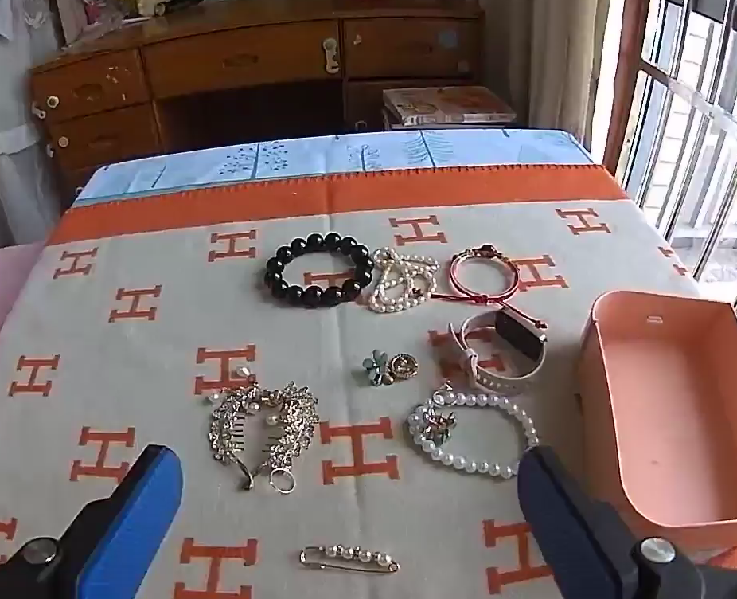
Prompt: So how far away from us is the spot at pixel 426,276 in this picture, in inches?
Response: 16.1 in

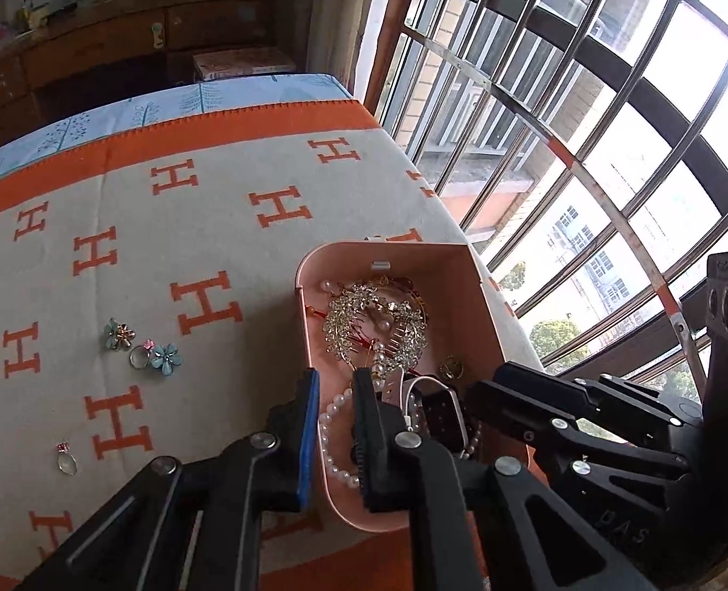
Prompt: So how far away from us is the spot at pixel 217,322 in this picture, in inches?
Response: 8.4 in

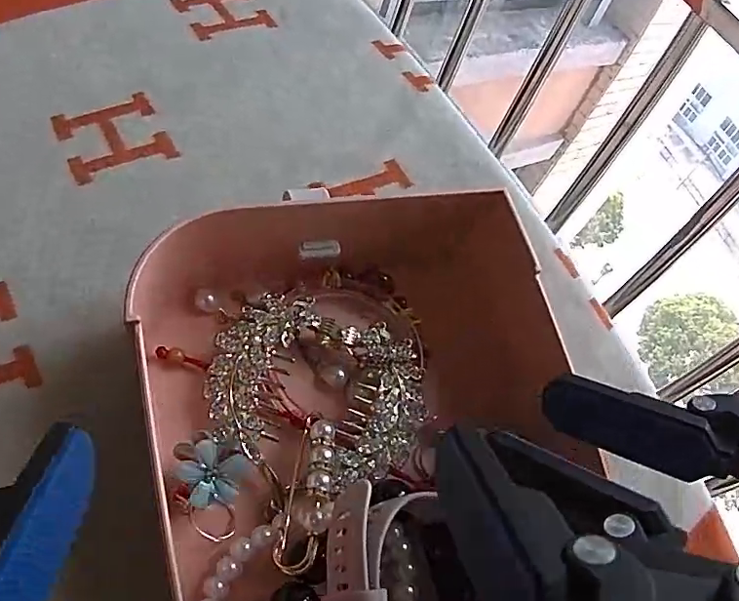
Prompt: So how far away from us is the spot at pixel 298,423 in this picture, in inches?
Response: 7.7 in

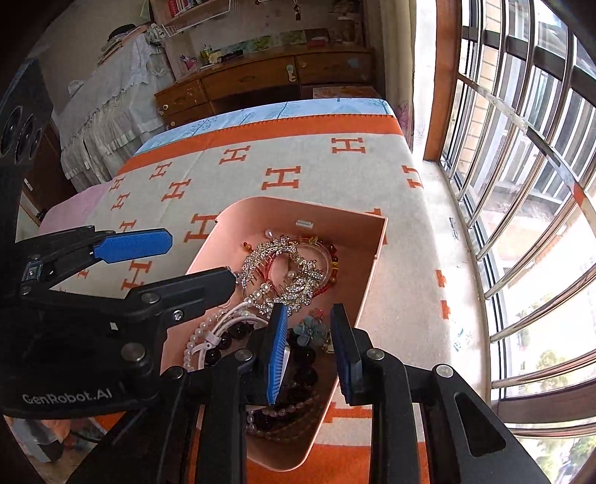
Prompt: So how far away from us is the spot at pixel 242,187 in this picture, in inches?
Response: 11.3 in

